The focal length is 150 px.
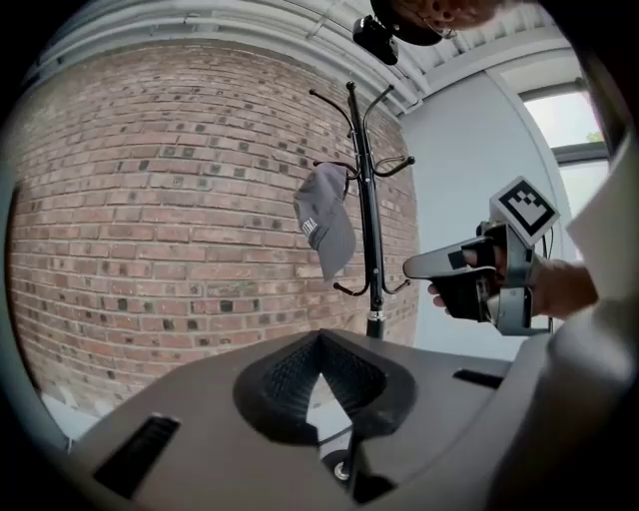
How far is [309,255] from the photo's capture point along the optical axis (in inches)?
24.37

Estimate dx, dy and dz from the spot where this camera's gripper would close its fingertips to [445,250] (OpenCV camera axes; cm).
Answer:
(13.5, -5.9, 3.1)

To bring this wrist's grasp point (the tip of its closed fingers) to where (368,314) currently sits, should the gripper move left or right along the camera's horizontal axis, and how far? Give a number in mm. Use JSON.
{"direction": "right", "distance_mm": 132}

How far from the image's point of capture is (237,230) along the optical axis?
48.0cm

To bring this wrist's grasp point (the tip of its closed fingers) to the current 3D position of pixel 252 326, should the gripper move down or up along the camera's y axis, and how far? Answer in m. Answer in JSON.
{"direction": "down", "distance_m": 0.208}

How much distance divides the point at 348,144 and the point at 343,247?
0.828 m

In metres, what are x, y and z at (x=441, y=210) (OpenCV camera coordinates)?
(1.030, -0.377, 1.035)

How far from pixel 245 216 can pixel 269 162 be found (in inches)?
9.89

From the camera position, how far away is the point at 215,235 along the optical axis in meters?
0.441

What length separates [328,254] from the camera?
30.6 cm

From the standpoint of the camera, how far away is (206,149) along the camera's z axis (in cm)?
41.1

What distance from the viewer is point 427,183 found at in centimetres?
112.0

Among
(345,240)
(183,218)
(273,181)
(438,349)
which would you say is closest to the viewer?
(345,240)

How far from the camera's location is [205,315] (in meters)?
0.411

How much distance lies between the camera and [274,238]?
0.546m

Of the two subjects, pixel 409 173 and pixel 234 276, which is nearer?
pixel 234 276

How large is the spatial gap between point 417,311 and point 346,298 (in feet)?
2.891

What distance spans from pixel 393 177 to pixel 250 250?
3.691ft

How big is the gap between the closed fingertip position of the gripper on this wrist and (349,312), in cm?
67.1

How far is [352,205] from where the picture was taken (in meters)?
0.758

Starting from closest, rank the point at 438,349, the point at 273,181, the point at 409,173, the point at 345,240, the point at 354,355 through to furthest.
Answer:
the point at 354,355
the point at 345,240
the point at 273,181
the point at 438,349
the point at 409,173

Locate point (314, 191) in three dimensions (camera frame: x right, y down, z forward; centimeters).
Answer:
(-1.2, -14.4, 32.3)

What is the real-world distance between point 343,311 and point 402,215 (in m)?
0.842

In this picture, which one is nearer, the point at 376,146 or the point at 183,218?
the point at 183,218

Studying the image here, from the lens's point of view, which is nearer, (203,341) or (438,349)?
(203,341)

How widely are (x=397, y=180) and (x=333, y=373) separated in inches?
52.14

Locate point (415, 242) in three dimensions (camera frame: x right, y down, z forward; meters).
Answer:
(0.804, -0.106, 1.126)
